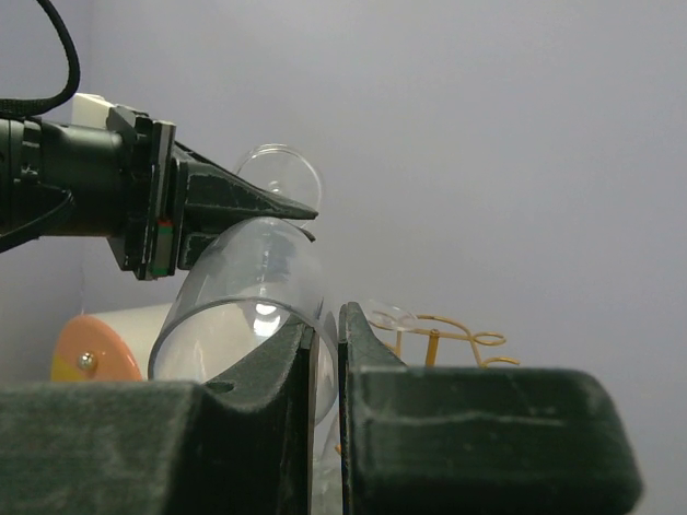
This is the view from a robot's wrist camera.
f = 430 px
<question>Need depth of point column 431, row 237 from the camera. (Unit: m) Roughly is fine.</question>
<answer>0.65</answer>
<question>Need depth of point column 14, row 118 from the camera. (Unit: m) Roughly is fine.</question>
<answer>0.20</answer>
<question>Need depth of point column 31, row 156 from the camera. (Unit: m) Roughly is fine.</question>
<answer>0.20</answer>
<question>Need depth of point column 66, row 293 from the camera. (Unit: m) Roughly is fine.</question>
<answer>0.72</answer>
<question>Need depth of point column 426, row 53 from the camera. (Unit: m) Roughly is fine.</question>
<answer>0.59</answer>
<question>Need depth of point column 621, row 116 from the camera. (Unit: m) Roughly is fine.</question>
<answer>0.57</answer>
